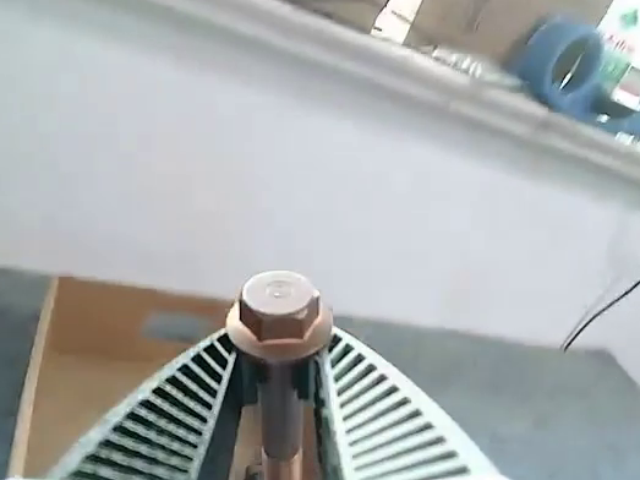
Operator: distance from the spot at (61,163) to the spot at (31,405), in cm? Return JSON.
Robot: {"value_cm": 21.1}
Operator: Find the depth of the bolt near (278,310). (Unit: cm) Return JSON.
Robot: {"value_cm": 10.9}
Operator: Looking at this photo, what's the depth of the spot at (344,38), in cm? Return JSON.
Robot: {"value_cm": 42.0}
Operator: What's the distance to the spot at (61,163) from the camera position, in cm? Return JSON.
Robot: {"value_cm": 41.6}
Operator: Along the viewing direction, how far away is the spot at (509,378), in cm? Return JSON.
Robot: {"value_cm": 61.5}
Operator: Okay, the spot at (23,378) versus the spot at (31,405): which one's closer to the camera? Return JSON.
Robot: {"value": "spot at (31,405)"}
Operator: The spot at (613,398) nearer to the lens than the spot at (329,251)? Return JSON.
Robot: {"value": false}
